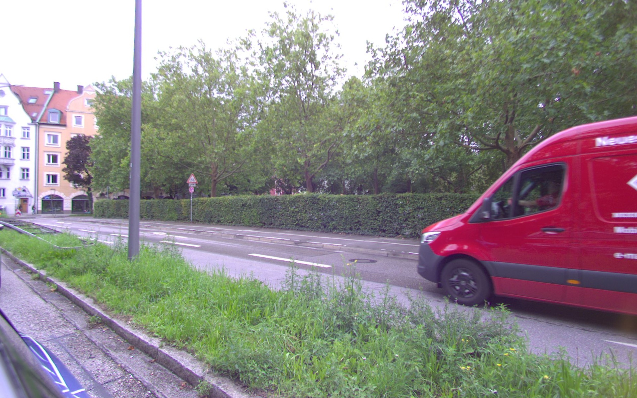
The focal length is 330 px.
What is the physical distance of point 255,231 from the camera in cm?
1820

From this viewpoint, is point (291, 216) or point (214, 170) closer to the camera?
point (291, 216)

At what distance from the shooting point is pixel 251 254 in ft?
34.3

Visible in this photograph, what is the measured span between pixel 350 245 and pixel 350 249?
116 cm

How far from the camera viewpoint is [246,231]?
1860cm

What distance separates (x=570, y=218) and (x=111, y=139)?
40826mm

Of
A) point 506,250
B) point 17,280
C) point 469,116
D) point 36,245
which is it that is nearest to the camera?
point 506,250

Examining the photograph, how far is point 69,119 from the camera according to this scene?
60.8 m

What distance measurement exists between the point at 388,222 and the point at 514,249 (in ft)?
32.3

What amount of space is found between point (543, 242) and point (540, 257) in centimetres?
19

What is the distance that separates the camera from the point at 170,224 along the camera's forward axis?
84.8ft

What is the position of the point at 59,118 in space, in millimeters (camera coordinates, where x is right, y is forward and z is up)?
(-46253, 60362, 14019)

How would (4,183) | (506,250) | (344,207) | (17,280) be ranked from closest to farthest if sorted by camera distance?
1. (506,250)
2. (17,280)
3. (344,207)
4. (4,183)

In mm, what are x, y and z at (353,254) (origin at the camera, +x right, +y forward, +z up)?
(1301, 10729, -1801)

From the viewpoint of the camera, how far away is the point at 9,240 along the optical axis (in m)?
10.4

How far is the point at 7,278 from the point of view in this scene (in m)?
6.55

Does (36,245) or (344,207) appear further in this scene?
(344,207)

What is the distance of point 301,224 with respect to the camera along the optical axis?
17660 mm

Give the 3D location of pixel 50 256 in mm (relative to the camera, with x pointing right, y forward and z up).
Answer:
(-6128, 7728, -1321)

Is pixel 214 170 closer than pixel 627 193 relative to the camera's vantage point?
No

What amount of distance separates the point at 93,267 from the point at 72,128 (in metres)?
69.2

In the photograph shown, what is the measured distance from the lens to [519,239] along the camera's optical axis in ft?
14.6

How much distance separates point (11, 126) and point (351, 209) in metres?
70.0
